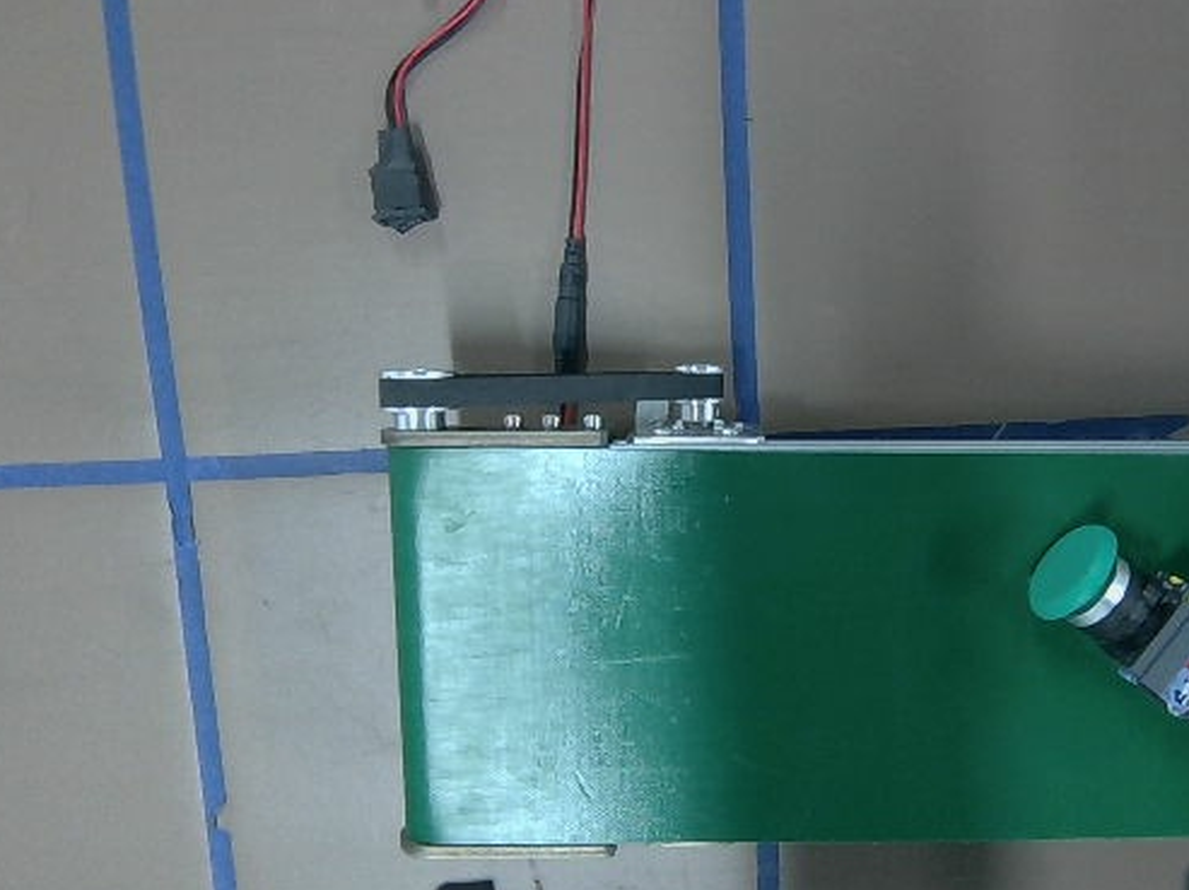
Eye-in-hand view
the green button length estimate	0.039 metres
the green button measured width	0.025 metres
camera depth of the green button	0.399 metres
